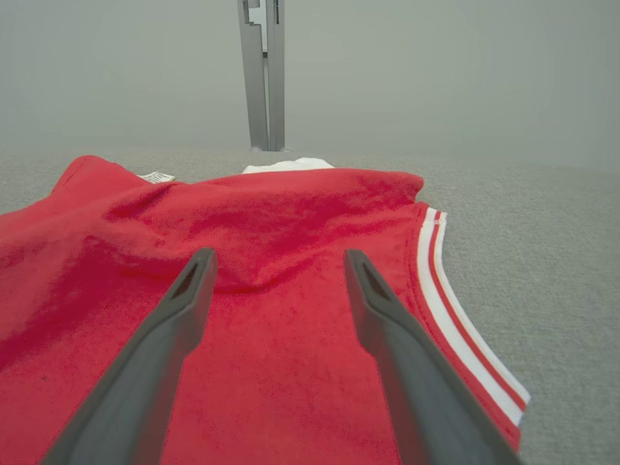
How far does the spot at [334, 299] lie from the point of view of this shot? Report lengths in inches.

~7.4 in

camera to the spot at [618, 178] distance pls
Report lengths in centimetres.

~36.7 cm

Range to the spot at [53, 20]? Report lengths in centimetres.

~53.8 cm

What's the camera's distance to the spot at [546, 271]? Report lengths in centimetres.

~23.3 cm

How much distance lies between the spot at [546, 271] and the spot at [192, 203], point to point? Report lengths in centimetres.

~23.7 cm

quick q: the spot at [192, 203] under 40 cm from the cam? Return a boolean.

True

